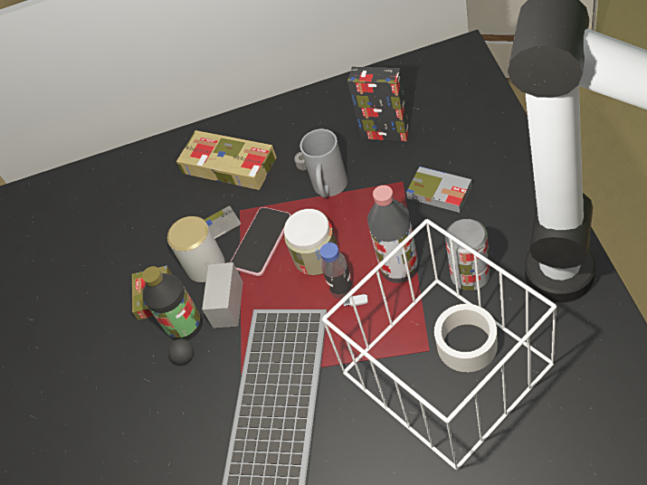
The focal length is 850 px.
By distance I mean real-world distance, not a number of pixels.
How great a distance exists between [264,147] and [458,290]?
0.49 meters

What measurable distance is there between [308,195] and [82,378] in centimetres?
52.3

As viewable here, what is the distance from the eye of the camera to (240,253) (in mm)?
1558

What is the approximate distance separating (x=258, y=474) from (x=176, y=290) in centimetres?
32.3

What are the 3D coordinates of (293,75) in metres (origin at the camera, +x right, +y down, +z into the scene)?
(-0.066, -0.372, 1.897)

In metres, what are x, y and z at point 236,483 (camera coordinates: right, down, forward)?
(-0.132, 0.366, 1.300)

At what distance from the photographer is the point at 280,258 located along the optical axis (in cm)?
154.4

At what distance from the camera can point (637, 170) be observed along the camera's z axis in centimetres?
261.9

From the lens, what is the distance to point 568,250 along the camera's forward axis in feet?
4.18

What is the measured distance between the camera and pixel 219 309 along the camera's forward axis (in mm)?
1435

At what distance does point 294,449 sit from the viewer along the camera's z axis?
1313 mm

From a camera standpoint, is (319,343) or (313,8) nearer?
(319,343)

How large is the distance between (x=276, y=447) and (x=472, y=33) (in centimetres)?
96.3

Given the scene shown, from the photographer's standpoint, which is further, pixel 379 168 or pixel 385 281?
pixel 379 168

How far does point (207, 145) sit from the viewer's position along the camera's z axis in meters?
1.69

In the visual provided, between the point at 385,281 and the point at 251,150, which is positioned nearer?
the point at 385,281

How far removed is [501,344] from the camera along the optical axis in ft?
4.48
